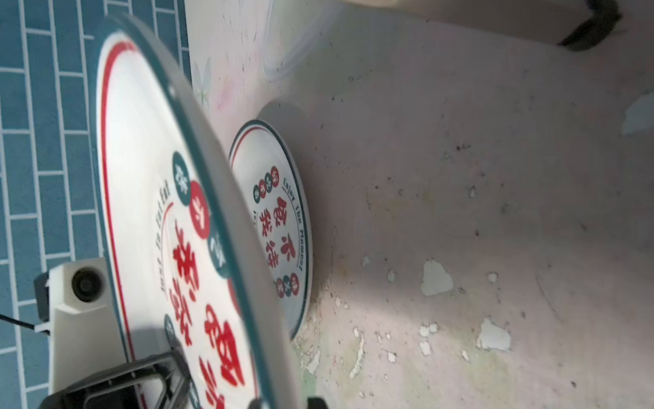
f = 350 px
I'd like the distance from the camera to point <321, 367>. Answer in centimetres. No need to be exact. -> 29
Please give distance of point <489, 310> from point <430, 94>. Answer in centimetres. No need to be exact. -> 10
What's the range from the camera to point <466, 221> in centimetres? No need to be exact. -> 17
